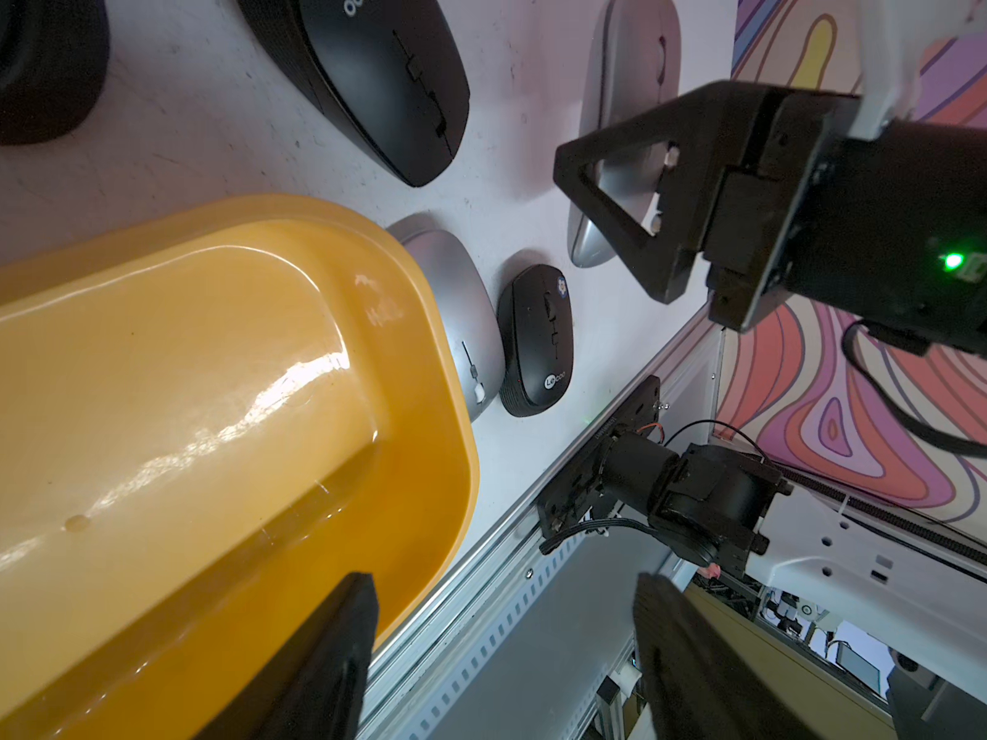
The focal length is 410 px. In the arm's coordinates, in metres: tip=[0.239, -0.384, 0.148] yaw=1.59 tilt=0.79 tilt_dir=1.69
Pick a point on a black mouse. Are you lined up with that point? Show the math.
Black mouse: pixel (535, 299)
Going straight down, the gripper lands at: (290, 402)
Offset right in the picture: about 0.142 m
Offset up in the picture: about 0.018 m
Picture right, in the arm's axes = (cos(yaw), sin(yaw)) = (cos(1.59), sin(1.59)) = (-0.019, 1.000)
Picture up, in the arm's axes = (-sin(yaw), cos(yaw)) = (-1.000, -0.019)
Move = offset right * picture right + offset up * picture up = 0.142 * (-0.019, 1.000) + 0.018 * (-1.000, -0.019) = (-0.021, 0.142) m
Target = tip + move = (0.239, -0.384) + (-0.021, 0.142) = (0.218, -0.242) m
Length of the move = sqrt((-0.021)^2 + 0.142^2) = 0.144 m
Lined up (within 0.02 m)? 0.144 >= 0.02, so no
